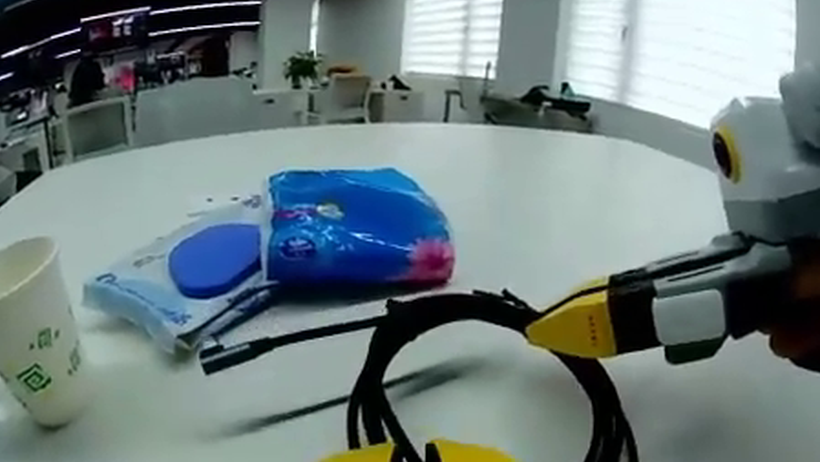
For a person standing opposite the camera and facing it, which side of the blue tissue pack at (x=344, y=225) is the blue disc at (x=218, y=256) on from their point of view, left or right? right
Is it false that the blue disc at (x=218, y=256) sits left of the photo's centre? no
